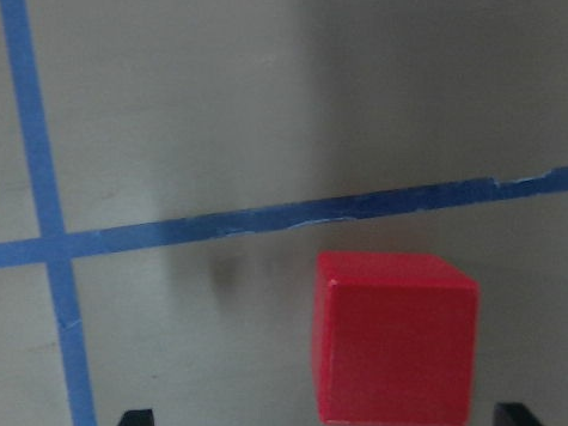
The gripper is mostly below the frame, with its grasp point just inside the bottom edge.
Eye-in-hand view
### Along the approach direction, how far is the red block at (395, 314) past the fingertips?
I'd say 1.6 cm.

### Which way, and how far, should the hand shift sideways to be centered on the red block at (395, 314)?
Should be 2.4 cm to the right.

